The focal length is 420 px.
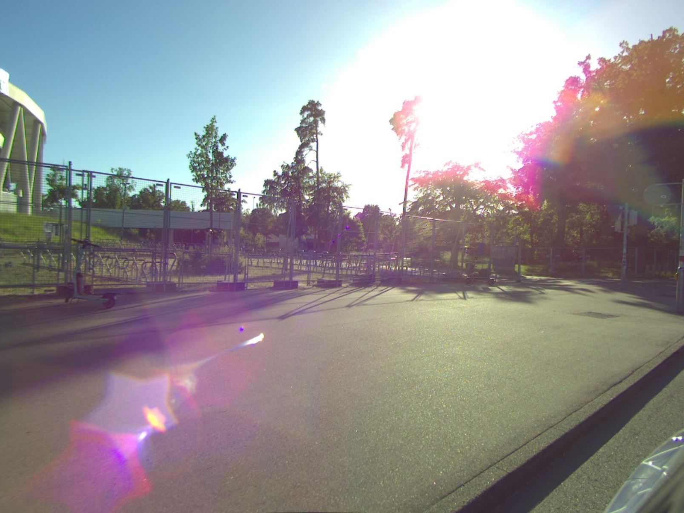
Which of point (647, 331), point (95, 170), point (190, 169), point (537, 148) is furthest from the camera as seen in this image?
point (537, 148)

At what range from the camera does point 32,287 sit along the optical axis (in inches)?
376

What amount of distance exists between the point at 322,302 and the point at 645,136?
2698 cm

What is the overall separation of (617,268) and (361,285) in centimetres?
2859

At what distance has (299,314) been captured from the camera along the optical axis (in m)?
7.74

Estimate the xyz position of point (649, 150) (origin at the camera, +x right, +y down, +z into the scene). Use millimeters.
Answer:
(19400, -6475, 28171)

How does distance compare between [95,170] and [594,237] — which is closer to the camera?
[95,170]

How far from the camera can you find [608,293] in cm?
1519

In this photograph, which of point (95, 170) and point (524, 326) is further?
point (95, 170)

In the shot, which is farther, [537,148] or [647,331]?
[537,148]

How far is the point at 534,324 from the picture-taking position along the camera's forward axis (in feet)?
26.5

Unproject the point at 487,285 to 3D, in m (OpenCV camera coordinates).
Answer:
(5.61, 1.08, 16.84)

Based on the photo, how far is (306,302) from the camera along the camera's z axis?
9.40 metres

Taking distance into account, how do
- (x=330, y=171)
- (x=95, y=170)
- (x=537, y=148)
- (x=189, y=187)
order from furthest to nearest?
(x=330, y=171) > (x=537, y=148) > (x=189, y=187) > (x=95, y=170)

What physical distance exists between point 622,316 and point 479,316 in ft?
11.6

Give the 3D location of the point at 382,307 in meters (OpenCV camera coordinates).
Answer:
(0.85, 1.03, 9.11)

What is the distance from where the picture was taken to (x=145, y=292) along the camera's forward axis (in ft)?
32.5

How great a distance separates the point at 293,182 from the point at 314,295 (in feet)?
206

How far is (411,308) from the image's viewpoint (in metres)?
9.20

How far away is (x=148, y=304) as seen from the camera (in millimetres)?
8123

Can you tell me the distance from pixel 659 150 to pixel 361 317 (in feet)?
96.8

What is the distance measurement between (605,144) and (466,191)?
45.3 feet

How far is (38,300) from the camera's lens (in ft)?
25.8
